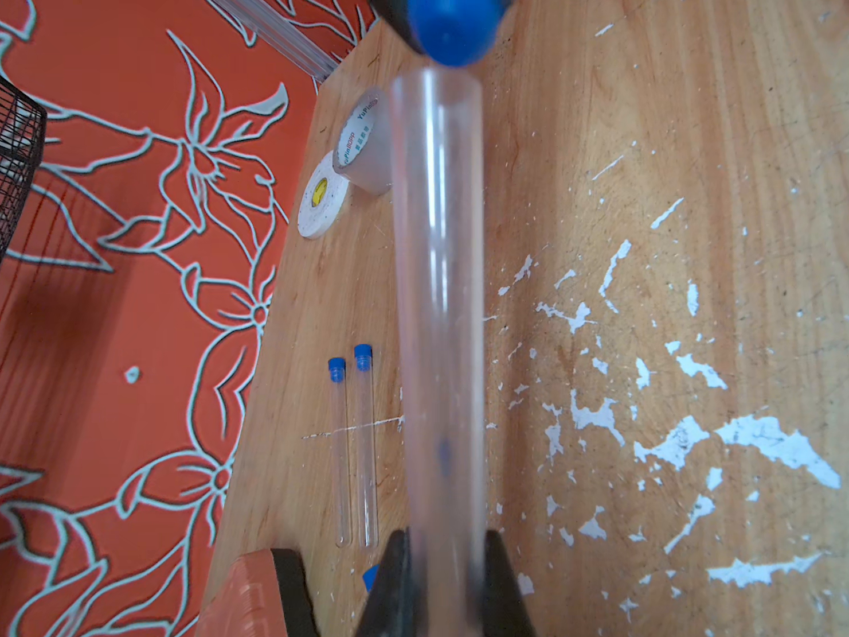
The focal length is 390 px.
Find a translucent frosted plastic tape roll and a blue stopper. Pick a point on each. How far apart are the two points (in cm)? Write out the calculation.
Translucent frosted plastic tape roll: at (363, 151), depth ≈ 38.8 cm
Blue stopper: at (363, 352), depth ≈ 34.9 cm
Gap across the image ≈ 18.7 cm
Depth gap = 38.8 - 34.9 = 3.9 cm
Total distance = √(gap across the image² + depth gap²) = √(18.7² + 3.9²) = 19.1 cm
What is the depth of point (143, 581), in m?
0.480
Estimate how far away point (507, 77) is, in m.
0.321
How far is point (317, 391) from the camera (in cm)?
41.9
